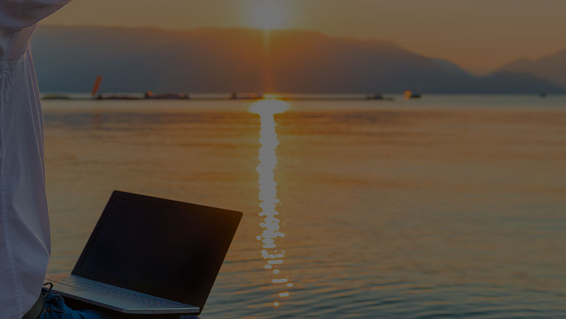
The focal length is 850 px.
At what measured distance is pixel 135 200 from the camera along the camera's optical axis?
9.15 ft

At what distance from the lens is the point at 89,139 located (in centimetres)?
2375

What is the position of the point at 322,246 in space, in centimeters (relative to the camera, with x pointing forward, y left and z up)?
(810, -38, -83)

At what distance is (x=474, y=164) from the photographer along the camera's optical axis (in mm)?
16186

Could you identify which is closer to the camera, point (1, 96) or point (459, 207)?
point (1, 96)

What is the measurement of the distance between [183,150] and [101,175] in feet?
20.4

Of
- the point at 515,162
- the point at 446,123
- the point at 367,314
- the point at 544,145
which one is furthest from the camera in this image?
the point at 446,123

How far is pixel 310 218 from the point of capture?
31.8 feet

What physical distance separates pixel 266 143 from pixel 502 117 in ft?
82.8

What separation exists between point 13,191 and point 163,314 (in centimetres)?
72

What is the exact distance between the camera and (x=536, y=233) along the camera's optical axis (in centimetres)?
882

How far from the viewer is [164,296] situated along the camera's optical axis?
257cm

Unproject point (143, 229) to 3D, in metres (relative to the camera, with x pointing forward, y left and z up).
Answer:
(2.73, 0.45, -0.22)

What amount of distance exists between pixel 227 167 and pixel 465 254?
8.37 metres

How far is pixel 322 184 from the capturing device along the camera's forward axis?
13.1m

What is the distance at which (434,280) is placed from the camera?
268 inches

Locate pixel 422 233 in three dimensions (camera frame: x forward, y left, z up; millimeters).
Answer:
(8819, -1447, -760)

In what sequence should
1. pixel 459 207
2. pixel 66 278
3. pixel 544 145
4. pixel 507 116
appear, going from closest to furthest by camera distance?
pixel 66 278 → pixel 459 207 → pixel 544 145 → pixel 507 116

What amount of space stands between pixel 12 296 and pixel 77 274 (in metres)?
0.99

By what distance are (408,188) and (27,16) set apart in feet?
36.8

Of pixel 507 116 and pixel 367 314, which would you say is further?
pixel 507 116

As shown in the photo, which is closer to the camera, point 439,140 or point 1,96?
point 1,96

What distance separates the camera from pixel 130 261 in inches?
107
